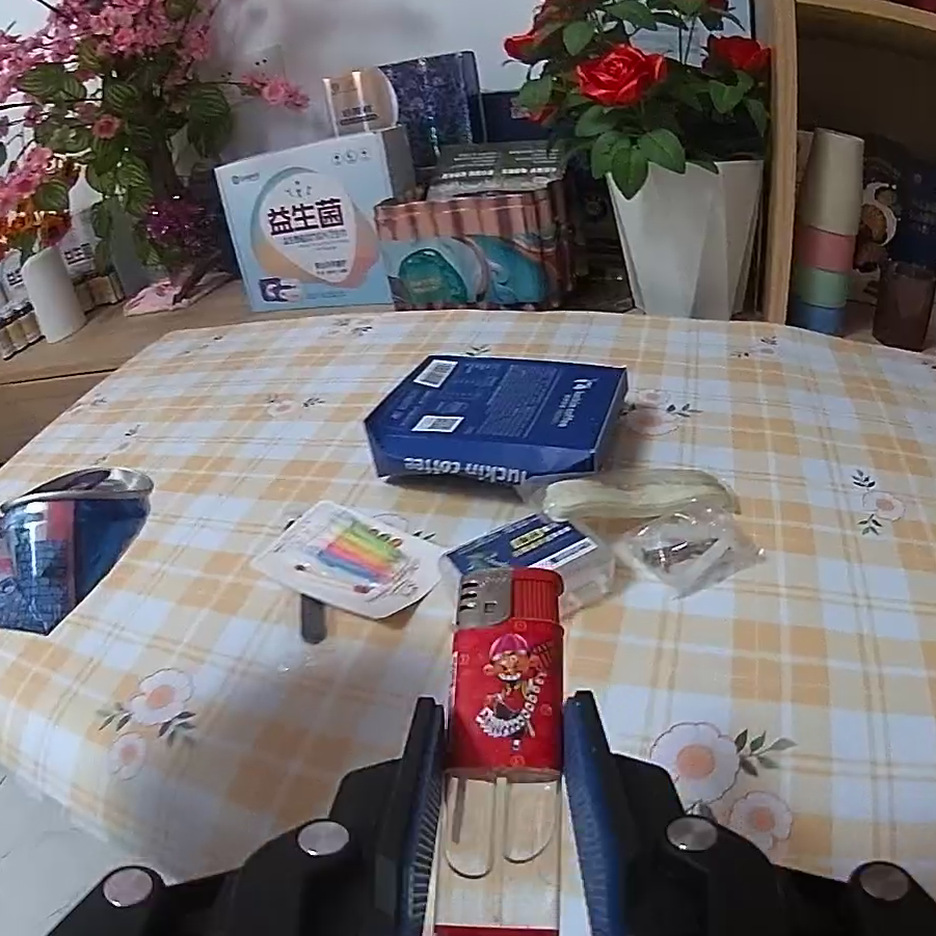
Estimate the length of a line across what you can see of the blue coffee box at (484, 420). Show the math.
Physical size: about 16.0 cm
Opposite edges: (366, 418), (617, 423)
Size in the image = sqrt((617 - 366)^2 + (423 - 418)^2) = 251 px
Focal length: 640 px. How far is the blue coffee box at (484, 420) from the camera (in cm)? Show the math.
Distance = focal length * physical size / size in the image = 640 * 16.0 / 251 = 40.8 cm
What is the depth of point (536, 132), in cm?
73.0
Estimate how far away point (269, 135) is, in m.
0.921
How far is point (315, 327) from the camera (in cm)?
67.5
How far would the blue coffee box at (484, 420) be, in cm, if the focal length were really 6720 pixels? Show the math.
Distance = focal length * physical size / size in the image = 6720 * 16.0 / 251 = 428.4 cm
